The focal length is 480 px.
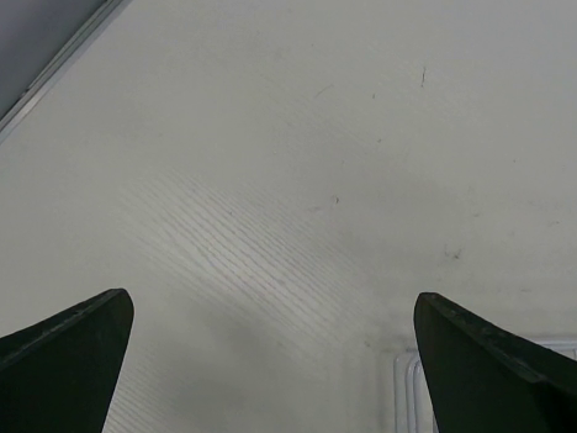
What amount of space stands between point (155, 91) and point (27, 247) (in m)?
0.130

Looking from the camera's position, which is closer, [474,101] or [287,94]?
[287,94]

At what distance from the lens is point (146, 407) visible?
29.2 cm

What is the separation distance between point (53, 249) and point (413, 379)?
0.250m

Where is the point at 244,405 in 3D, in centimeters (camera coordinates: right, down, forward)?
(-2.8, 12.0, 30.1)

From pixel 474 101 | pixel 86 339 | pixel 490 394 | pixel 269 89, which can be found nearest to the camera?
pixel 490 394

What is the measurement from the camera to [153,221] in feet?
1.027

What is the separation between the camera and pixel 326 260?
1.069ft

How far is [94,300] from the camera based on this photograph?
0.130 m

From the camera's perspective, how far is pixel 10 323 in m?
0.289

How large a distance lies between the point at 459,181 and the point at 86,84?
266mm

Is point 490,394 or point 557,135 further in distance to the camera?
point 557,135

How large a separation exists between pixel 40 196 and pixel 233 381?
170 mm

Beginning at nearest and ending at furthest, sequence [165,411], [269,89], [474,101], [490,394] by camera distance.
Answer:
[490,394], [165,411], [269,89], [474,101]

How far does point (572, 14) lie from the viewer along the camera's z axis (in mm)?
391

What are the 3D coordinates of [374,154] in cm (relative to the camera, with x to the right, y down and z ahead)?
(6.1, -4.3, 34.5)

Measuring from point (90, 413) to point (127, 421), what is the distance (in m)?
0.195

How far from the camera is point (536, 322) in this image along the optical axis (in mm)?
343

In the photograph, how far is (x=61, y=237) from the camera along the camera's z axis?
11.91 inches

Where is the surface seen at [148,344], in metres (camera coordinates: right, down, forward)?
(-0.088, 0.081, 0.299)

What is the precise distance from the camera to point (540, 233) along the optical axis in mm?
355

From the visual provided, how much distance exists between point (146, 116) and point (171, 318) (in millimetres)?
135
